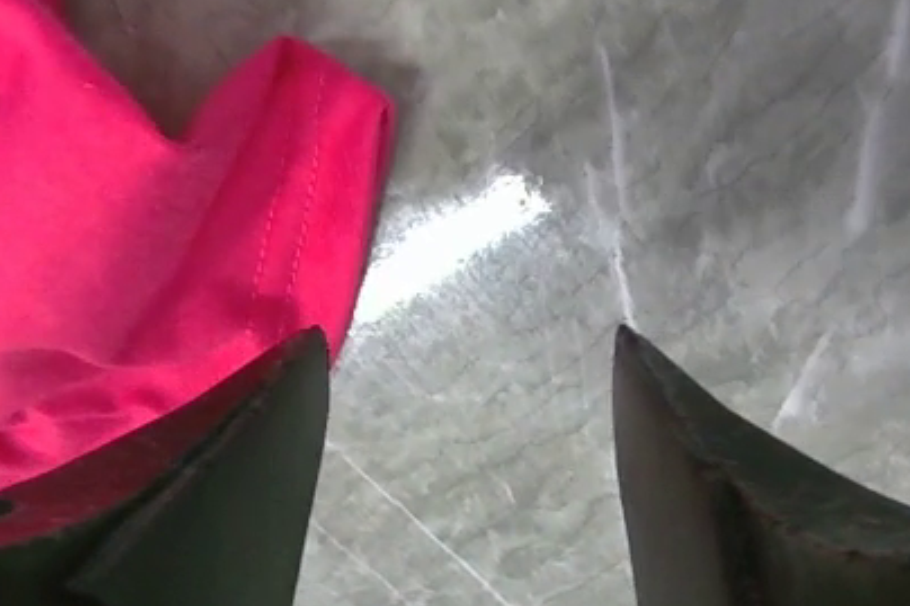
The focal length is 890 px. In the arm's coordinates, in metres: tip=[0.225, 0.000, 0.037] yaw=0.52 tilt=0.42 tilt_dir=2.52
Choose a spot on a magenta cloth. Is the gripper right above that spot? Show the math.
Magenta cloth: pixel (12, 271)
Spot straight below the gripper: (501, 263)
Gap right in the image ≈ -0.076 m
Gap up in the image ≈ 0.012 m
Image right, in the arm's axes = (cos(yaw), sin(yaw)) = (cos(0.52), sin(0.52)) = (0.868, 0.497)
Image up, in the arm's axes = (-sin(yaw), cos(yaw)) = (-0.497, 0.868)
Move = gap right * image right + gap up * image up = -0.076 * (0.868, 0.497) + 0.012 * (-0.497, 0.868) = (-0.072, -0.027) m
New position = tip + move = (0.225, 0.000) + (-0.072, -0.027) = (0.153, -0.027) m
Length of the move = sqrt((-0.072)^2 + (-0.027)^2) = 0.077 m
Lined up (within 0.02 m)? 0.077 >= 0.02, so no
